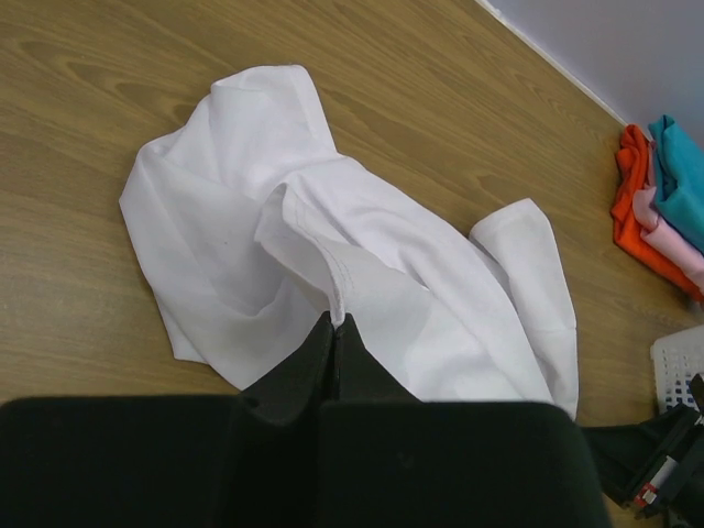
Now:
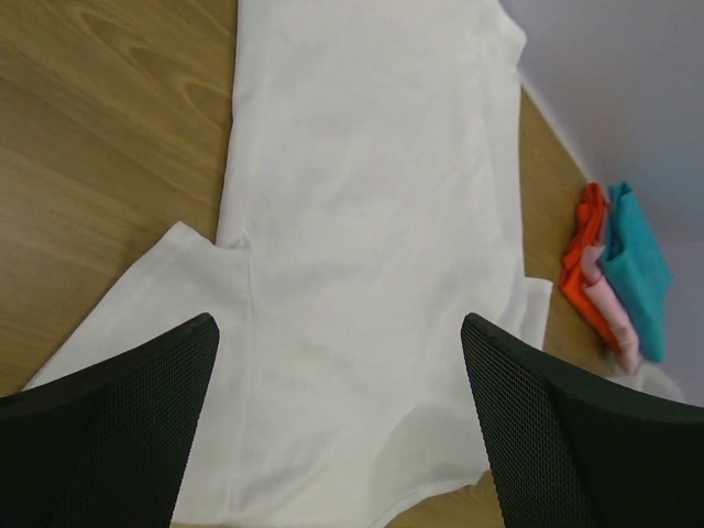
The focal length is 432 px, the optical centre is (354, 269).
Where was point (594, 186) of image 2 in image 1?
[632, 128]
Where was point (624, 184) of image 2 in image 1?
[664, 117]
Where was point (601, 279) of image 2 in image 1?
[660, 223]
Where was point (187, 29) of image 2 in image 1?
[166, 56]
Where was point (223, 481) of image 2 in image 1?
hidden
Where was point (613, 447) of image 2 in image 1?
on the gripper
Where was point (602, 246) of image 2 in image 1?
[653, 188]
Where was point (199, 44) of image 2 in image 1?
[180, 68]
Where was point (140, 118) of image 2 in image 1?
[135, 146]
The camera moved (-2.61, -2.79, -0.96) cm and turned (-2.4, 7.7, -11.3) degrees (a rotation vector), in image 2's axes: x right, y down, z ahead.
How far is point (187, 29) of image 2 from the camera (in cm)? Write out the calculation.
In image 1: (166, 56)
Lens distortion: small
Corrected for the turn = (166, 56) rotated by (2.4, -7.7, 11.3) degrees = (140, -24)
Disparity in y = -24 - 29 = -53 px
Pixels from centre = -24 - 269 = -293 px
Depth = (focal length * move down - pixels from centre * move ahead) / disparity = (432 * (-2.79) - (-293) * (-0.96)) / (-53) = (-1205.28 - 281.28) / (-53) = -1486.56 / (-53) = 28.0 cm
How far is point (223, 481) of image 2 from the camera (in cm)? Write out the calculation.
In image 1: hidden, so can't triangulate
Depth: about 28.8 cm
